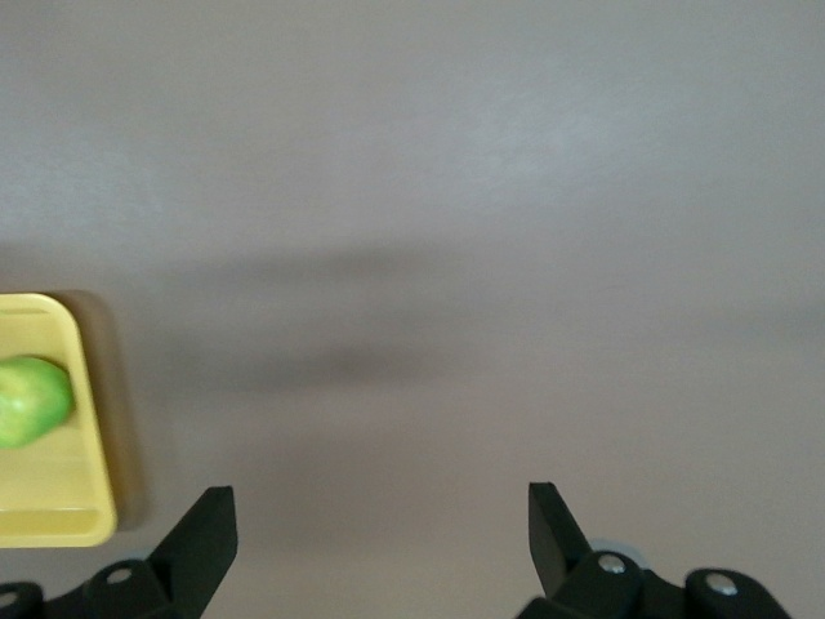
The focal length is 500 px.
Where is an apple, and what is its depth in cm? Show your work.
Pixel: (29, 401)
Endpoints: (37, 357), (37, 439)
Span in the image = 439 - 357 = 82 px
Physical span: about 7.5 cm
Distance = focal length * physical span / span in the image = 500 * 7.5 / 82 = 45.7 cm
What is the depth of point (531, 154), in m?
0.418
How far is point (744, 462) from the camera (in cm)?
46.9
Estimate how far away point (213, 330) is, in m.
0.473
